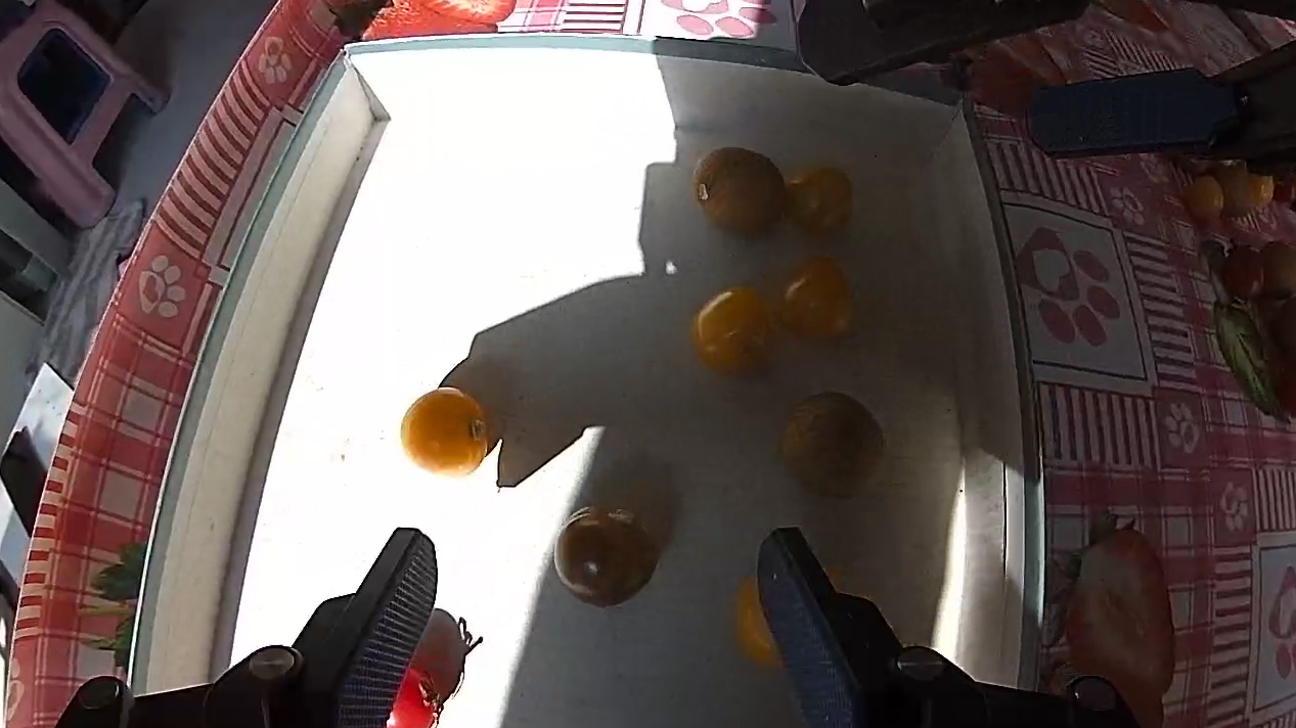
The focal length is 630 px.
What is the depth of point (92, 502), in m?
0.132
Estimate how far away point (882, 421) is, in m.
0.156
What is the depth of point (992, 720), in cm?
6.2
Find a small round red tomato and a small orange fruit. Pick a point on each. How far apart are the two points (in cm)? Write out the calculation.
Small round red tomato: at (416, 708), depth ≈ 12.5 cm
Small orange fruit: at (445, 426), depth ≈ 14.8 cm
Difference across the image ≈ 6.3 cm
Depth difference = 14.8 − 12.5 = 2.3 cm
Total distance = √(difference across the image² + depth difference²) = √(6.3² + 2.3²) = 6.7 cm
